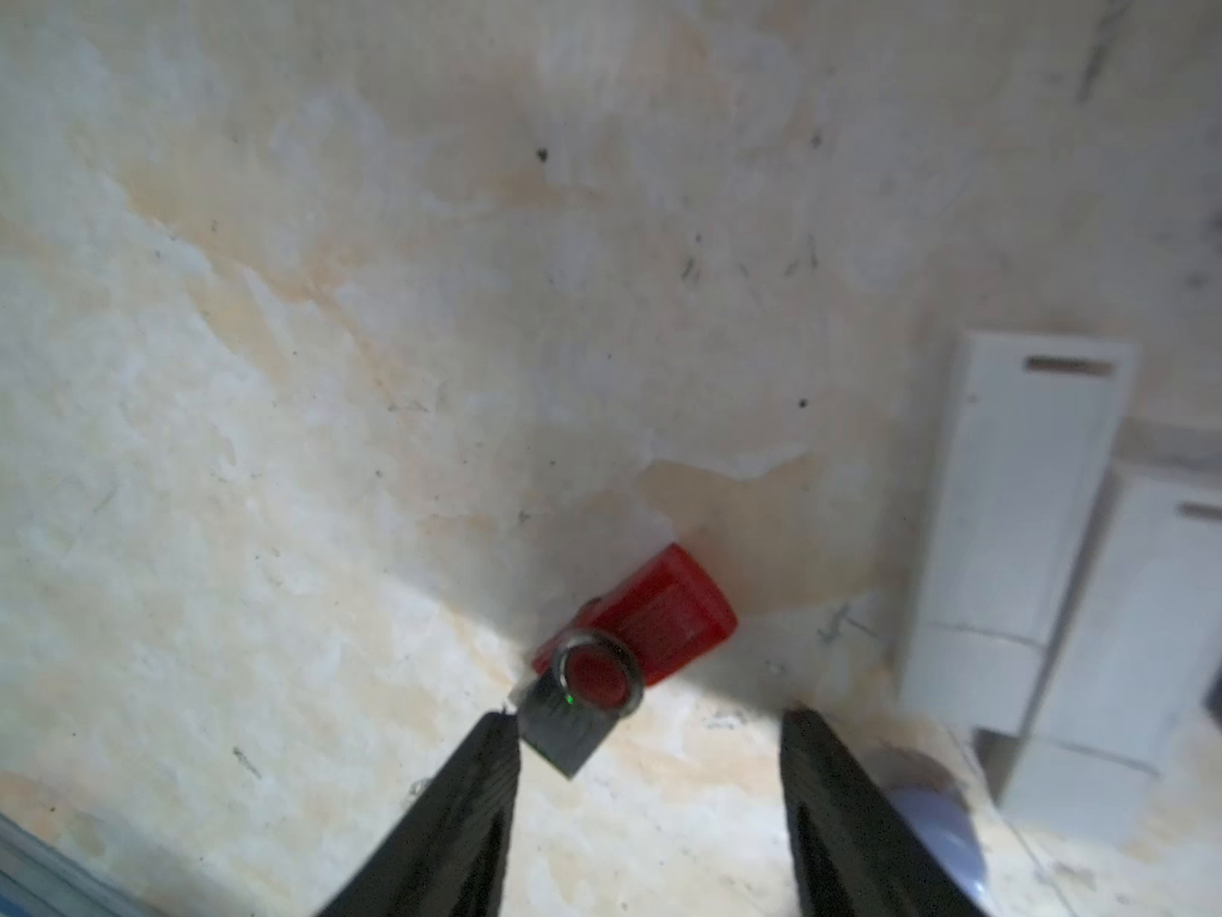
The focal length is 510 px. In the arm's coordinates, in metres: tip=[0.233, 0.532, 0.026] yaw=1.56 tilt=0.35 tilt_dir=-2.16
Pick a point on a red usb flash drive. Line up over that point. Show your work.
Red usb flash drive: at (642, 628)
Where the gripper would land: (643, 706)
Offset right in the image ≈ 0.001 m
Offset up in the image ≈ 0.020 m
Image right, in the arm's axes = (cos(yaw), sin(yaw)) = (cos(1.56), sin(1.56)) = (0.011, 1.000)
Image up, in the arm's axes = (-sin(yaw), cos(yaw)) = (-1.000, 0.011)
Move = offset right · image right + offset up · image up = 0.001 · (0.011, 1.000) + 0.020 · (-1.000, 0.011) = (-0.020, 0.001) m
Target = tip + move = (0.233, 0.532) + (-0.020, 0.001) = (0.213, 0.533) m
Distance to move = √((-0.020)² + 0.001²) = 0.02002 m
Lined up to begin with (within 0.02 m)? 0.02002 ≥ 0.02, so no
